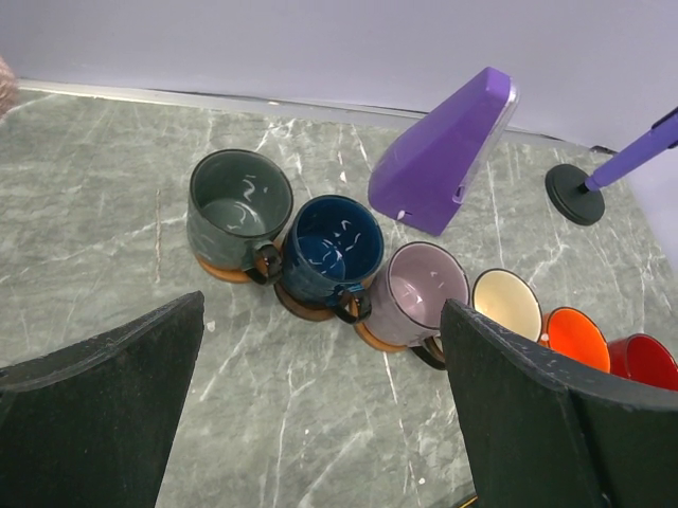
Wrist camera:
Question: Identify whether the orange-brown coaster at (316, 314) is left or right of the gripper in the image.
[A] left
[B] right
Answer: A

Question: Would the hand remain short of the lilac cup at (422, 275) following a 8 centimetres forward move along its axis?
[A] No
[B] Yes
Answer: B

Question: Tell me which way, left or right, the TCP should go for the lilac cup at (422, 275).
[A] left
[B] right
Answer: B

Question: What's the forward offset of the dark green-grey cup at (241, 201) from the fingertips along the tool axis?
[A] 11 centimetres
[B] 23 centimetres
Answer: B

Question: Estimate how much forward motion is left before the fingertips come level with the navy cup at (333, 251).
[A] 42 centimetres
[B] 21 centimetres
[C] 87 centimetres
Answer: B

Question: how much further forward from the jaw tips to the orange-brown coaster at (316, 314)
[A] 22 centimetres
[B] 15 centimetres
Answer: B

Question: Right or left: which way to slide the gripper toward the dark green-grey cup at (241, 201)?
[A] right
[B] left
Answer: B

